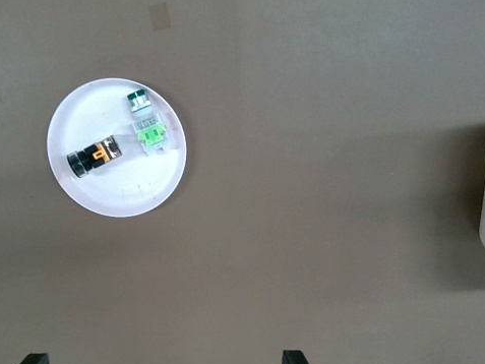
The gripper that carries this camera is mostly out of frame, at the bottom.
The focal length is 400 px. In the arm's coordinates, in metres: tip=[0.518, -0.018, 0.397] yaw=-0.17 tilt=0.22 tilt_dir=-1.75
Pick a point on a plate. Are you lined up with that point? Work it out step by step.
Plate: pixel (130, 186)
Spot straight below the gripper: (186, 169)
Offset right in the picture: about -0.078 m
Offset up in the picture: about -0.023 m
Picture right, in the arm's axes = (cos(yaw), sin(yaw)) = (cos(-0.17), sin(-0.17)) = (0.986, -0.169)
Picture up, in the arm's axes = (-sin(yaw), cos(yaw)) = (0.169, 0.986)
Move = offset right * picture right + offset up * picture up = -0.078 * (0.986, -0.169) + (-0.023) * (0.169, 0.986) = (-0.081, -0.009) m
Goal = tip + move = (0.518, -0.018) + (-0.081, -0.009) = (0.437, -0.027) m
Distance to move = sqrt((-0.081)^2 + (-0.009)^2) = 0.081 m
Lined up (within 0.02 m)? 0.081 >= 0.02, so no
